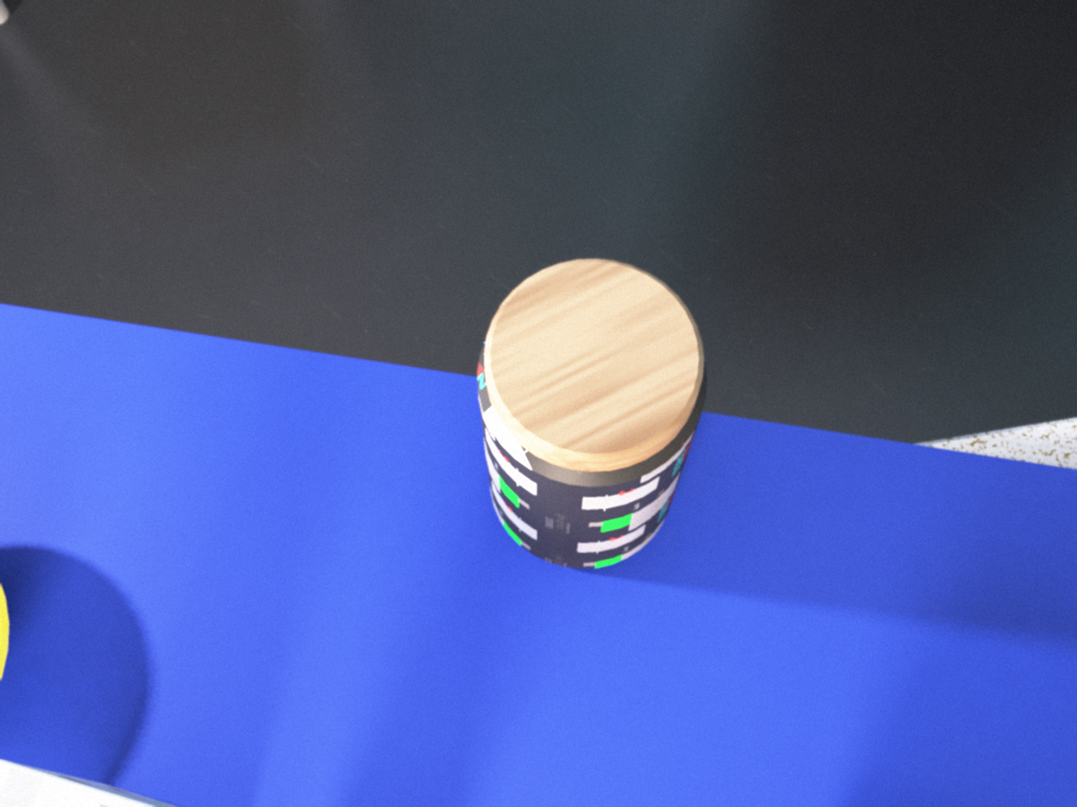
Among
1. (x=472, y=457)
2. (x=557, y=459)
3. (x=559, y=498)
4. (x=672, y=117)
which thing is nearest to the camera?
(x=557, y=459)

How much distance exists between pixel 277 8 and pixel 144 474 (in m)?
1.112

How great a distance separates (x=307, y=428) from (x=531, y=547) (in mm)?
119

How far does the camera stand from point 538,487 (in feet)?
1.503

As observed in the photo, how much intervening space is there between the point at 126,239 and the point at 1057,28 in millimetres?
1120

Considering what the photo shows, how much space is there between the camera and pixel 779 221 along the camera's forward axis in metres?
1.451

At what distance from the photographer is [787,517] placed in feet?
1.864

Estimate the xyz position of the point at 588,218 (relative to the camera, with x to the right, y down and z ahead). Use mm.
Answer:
(56, -209, 1453)

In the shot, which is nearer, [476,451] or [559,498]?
[559,498]

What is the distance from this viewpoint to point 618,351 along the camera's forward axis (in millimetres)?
437

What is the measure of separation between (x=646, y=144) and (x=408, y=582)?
1.018 metres

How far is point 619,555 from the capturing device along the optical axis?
1.787 feet

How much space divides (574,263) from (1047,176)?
46.82 inches

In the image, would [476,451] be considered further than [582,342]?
Yes

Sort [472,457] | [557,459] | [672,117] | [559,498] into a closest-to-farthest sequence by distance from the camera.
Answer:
[557,459] < [559,498] < [472,457] < [672,117]

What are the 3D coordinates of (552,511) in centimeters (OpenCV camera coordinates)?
(0.5, 4.0, 47.9)

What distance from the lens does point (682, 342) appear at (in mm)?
438

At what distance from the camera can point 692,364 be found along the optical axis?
1.427ft

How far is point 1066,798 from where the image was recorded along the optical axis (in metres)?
0.526

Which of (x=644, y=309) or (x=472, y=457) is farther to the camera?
(x=472, y=457)

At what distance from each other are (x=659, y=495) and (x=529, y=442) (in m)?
0.077

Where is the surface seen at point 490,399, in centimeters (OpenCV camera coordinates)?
(-1.7, -0.1, 44.3)

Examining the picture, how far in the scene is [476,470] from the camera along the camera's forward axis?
0.576 metres
